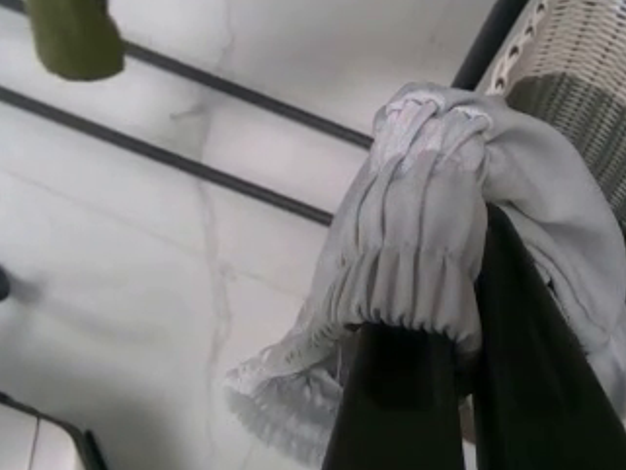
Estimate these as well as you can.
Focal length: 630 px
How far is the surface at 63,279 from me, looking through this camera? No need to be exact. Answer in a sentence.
That's 847 millimetres.
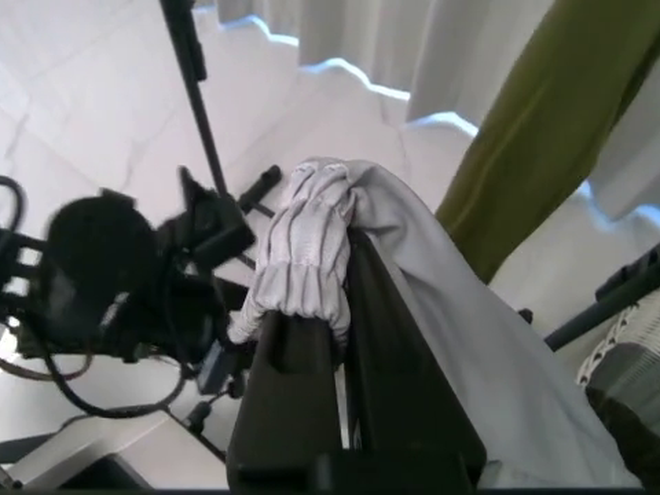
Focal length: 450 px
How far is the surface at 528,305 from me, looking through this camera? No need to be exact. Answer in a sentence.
That's 1080 millimetres.
